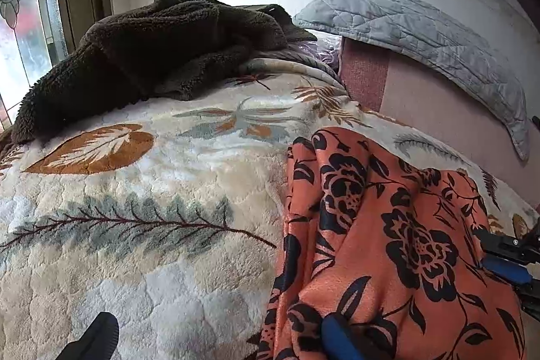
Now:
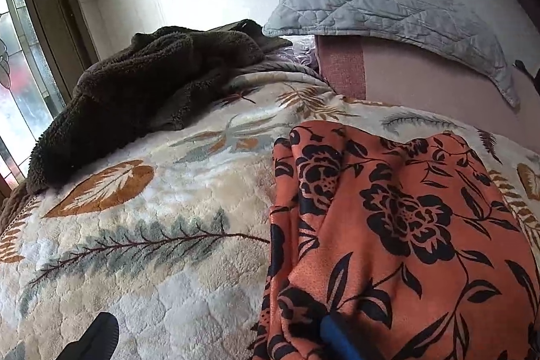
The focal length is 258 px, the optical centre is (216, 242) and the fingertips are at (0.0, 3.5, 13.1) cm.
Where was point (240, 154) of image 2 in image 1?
[252, 141]
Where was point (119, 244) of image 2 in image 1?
[105, 217]
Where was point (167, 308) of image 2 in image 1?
[155, 303]
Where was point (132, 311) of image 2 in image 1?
[114, 300]
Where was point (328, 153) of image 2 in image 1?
[355, 167]
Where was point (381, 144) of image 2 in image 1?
[400, 165]
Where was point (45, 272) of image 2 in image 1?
[18, 236]
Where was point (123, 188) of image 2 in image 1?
[117, 153]
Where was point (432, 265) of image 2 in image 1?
[437, 303]
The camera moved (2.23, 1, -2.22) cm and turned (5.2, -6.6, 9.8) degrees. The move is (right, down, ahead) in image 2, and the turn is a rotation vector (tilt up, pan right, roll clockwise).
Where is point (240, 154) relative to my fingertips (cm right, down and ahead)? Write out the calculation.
In image 1: (252, 141)
Lens distortion: small
Corrected for the turn = (252, 141) rotated by (-5.2, 6.6, -9.8) degrees = (265, 158)
Shift in x = 265 - 240 = 25 px
Pixels from centre = 265 - 216 = 49 px
Depth = (focal length * move right - pixels from centre * move ahead) / shift = (258 * 2.23 - 49 * (-2.22)) / 25 = (575.34 - (-108.78)) / 25 = 684.12 / 25 = 27.4 cm
Right of the camera: about 2.6 cm
Down from the camera: about -9.8 cm
Offset = (right, down, depth) - fingertips = (2.6, -9.8, 27.4) - (0.0, 3.5, 13.1) = (2.6, -13.3, 14.3) cm
Would closing now pinch that exact spot? no
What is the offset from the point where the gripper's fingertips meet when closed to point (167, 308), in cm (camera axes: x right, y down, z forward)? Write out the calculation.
In image 1: (155, 303)
Lens distortion: small
Corrected for the turn = (155, 303) rotated by (-5.2, 6.6, -9.8) degrees = (198, 334)
Shift in x = 198 - 167 = 31 px
Pixels from centre = 198 - 216 = -18 px
Depth = (focal length * move right - pixels from centre * move ahead) / shift = (258 * 2.23 - (-18) * (-2.22)) / 31 = (575.34 - 39.96) / 31 = 535.38 / 31 = 17.3 cm
Right of the camera = (x - centre x) * depth / focal length = (167 - 216) * 17.3 / 258 = -3.3 cm
Down from the camera = (y - centre y) * depth / focal length = (308 - 242) * 17.3 / 258 = 4.4 cm
Offset = (right, down, depth) - fingertips = (-3.3, 4.4, 17.3) - (0.0, 3.5, 13.1) = (-3.3, 0.9, 4.2) cm
Would closing now pinch that exact spot? no
